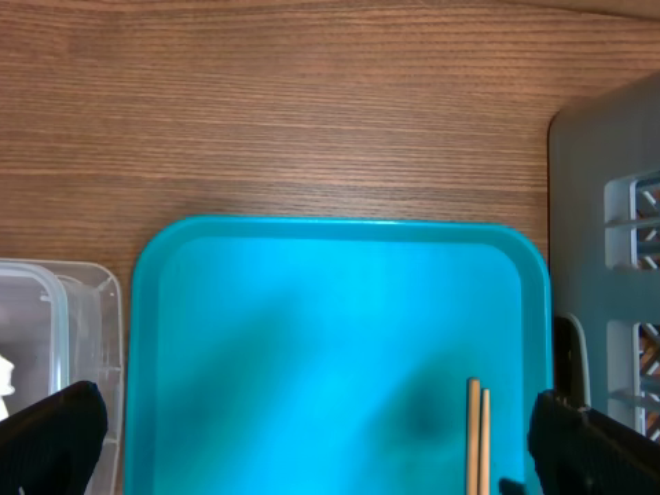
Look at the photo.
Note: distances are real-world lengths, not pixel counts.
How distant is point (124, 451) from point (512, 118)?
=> 375 mm
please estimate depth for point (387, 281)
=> 333 mm
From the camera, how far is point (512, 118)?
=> 366 mm
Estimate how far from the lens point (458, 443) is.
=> 332 mm
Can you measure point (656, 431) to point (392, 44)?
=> 323 mm
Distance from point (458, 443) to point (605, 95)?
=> 275 mm
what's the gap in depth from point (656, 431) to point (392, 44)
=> 68 mm
